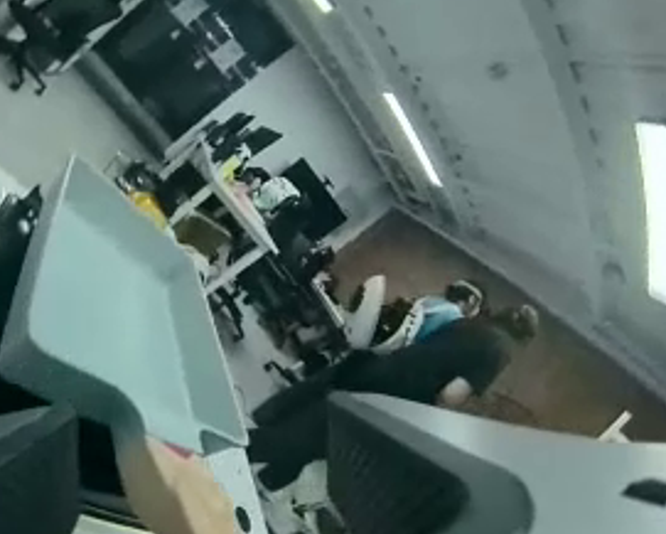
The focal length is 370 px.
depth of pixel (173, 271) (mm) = 332
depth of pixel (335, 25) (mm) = 3761
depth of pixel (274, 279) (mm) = 2707
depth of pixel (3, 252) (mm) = 176
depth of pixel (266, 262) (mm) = 2658
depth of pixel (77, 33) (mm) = 1859
